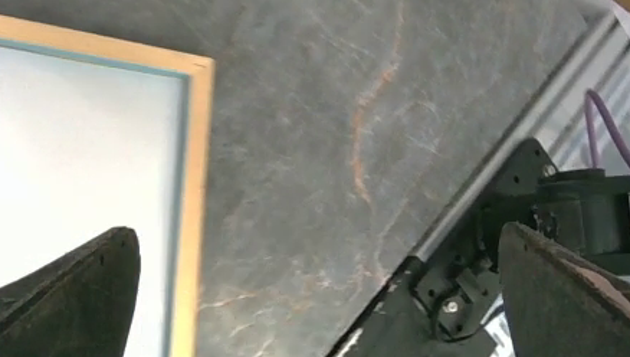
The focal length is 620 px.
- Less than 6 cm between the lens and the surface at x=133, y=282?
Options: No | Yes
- No
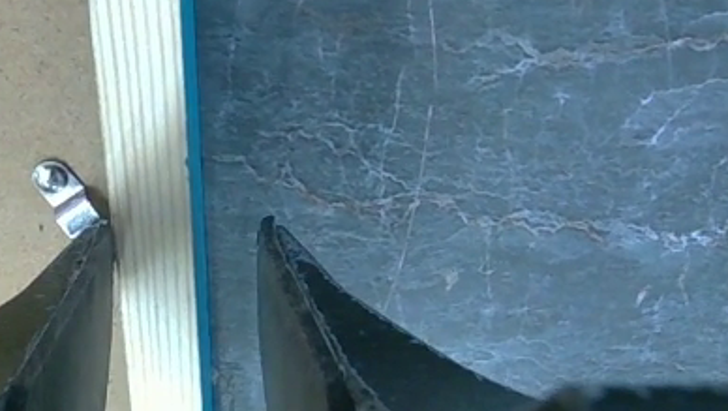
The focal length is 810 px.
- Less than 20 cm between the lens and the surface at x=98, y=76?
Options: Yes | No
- Yes
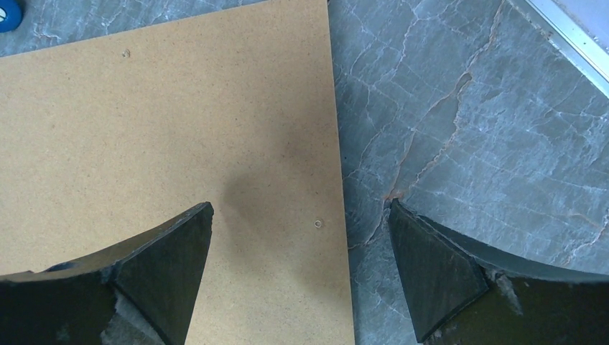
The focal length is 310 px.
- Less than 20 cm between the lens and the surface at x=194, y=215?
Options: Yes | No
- Yes
